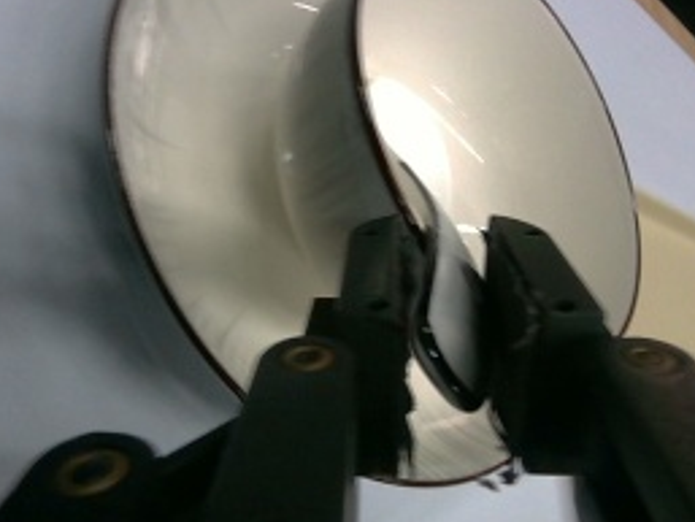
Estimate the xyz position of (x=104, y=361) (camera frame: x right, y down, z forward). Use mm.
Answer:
(-54, 22, 135)

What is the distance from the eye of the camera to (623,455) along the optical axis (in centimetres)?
6.3

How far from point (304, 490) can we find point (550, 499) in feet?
0.660

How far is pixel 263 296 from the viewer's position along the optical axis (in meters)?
0.157

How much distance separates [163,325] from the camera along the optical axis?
0.146 meters

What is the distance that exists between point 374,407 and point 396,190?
33 mm

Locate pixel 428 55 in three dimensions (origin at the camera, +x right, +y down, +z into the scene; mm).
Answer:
(24, -60, 168)

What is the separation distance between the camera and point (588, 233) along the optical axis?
17.6 centimetres

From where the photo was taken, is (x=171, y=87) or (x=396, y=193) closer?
(x=396, y=193)

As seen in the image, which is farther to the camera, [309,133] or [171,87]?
[171,87]

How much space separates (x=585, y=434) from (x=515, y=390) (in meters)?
0.011

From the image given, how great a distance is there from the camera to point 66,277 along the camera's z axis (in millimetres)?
135

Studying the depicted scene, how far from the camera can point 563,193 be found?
0.182m

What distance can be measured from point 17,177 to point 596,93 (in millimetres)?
162

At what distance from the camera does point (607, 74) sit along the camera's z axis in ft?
1.271

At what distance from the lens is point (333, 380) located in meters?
0.067

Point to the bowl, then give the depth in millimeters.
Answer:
(520, 98), 181 millimeters
